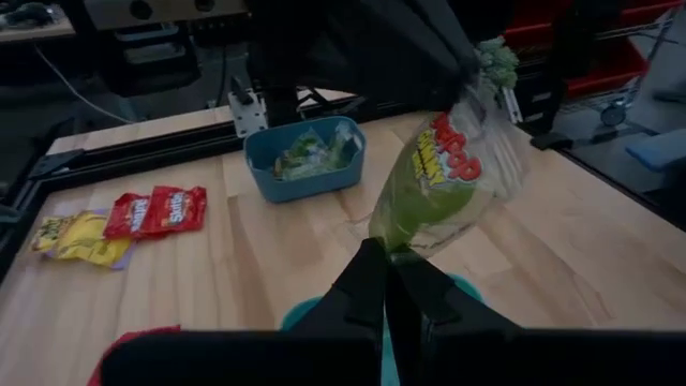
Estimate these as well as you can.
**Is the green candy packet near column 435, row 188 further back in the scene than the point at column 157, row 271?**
no

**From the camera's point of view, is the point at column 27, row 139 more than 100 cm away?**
yes

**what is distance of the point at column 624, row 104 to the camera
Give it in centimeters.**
Depth: 212.5 cm.

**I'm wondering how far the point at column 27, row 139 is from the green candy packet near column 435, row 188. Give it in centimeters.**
Close to 302.6 cm.

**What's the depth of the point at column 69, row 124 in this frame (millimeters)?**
I'd say 2386 mm.

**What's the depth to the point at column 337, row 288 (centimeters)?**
Somewhere near 7.2 cm.

